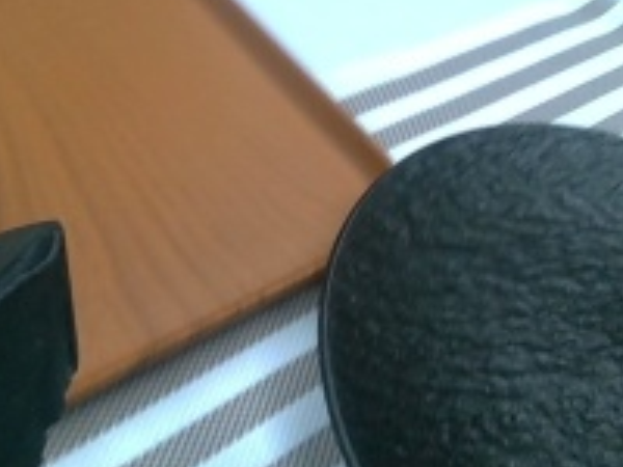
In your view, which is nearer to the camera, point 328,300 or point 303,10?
point 328,300

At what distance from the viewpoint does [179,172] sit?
253mm

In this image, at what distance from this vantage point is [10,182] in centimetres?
23.9

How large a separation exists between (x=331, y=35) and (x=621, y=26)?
17.1 cm

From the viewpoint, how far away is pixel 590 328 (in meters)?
0.229

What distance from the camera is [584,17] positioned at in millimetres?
371

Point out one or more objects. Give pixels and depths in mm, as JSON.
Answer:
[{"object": "plate", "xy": [546, 300], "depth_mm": 233}, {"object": "striped placemat", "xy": [527, 91], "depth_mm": 320}]

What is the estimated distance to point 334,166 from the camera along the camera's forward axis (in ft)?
0.875

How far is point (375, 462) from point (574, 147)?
0.515 ft

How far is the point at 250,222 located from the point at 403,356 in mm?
75

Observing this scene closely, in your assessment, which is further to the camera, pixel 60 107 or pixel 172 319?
pixel 60 107

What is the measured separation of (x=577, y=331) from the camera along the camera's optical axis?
8.97 inches

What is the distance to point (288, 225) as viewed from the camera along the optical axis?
24.5cm

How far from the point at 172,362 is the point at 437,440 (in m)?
0.082

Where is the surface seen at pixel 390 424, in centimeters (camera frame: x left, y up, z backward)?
(-2.2, -5.3, -18.9)

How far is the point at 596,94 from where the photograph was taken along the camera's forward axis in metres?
0.327

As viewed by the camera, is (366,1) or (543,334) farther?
(366,1)

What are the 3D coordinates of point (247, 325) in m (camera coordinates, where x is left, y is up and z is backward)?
(0.021, -0.029, -0.221)
